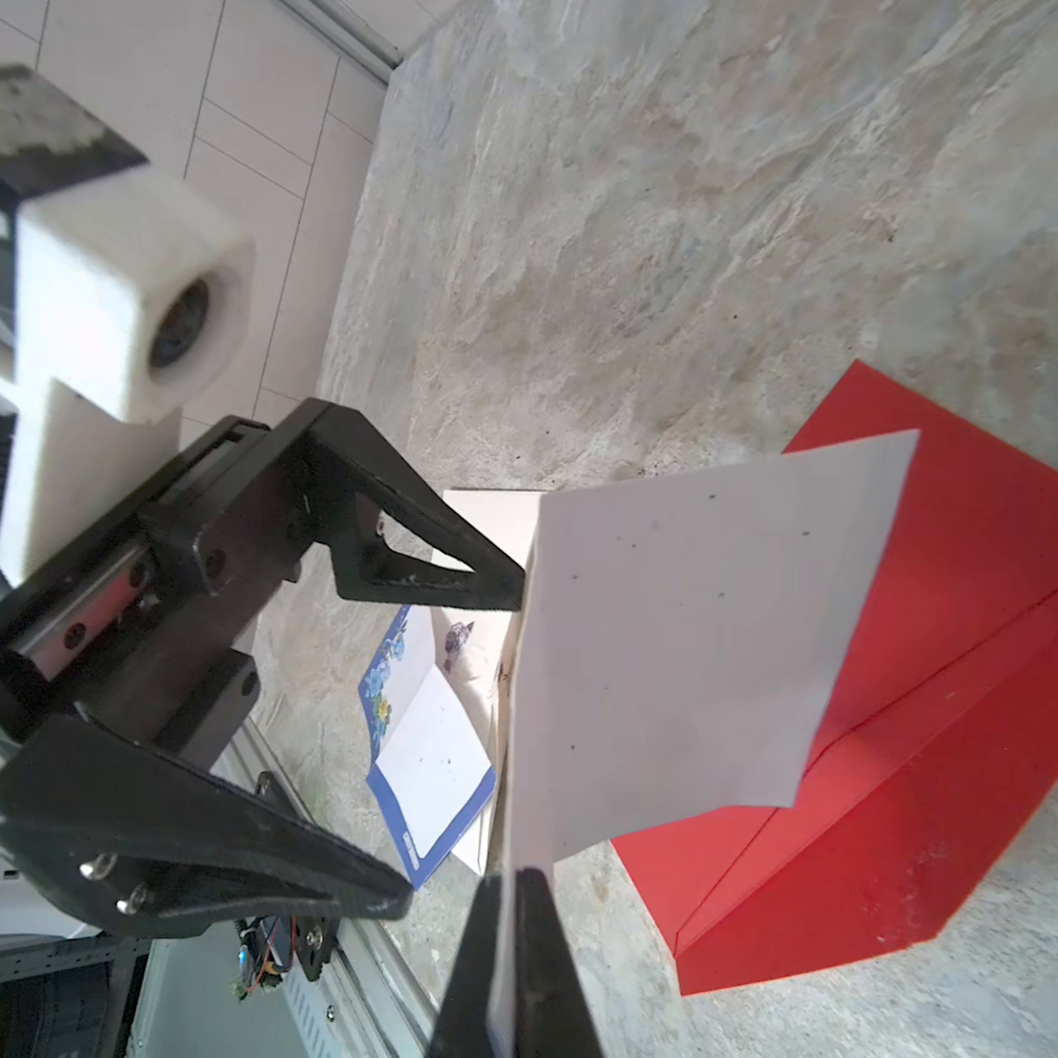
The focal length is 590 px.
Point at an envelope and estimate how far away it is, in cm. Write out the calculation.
Location: (965, 733)
Edges: (734, 986), (1028, 456)
Apparent size = √((1028 - 734)² + (986 - 456)²) = 606 px
Physical size ≈ 20.9 cm
Depth = focal length · physical size / apparent size = 590 · 20.9 / 606 = 20.3 cm
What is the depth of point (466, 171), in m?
0.508
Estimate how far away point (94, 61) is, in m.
0.583
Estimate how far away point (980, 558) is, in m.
0.197
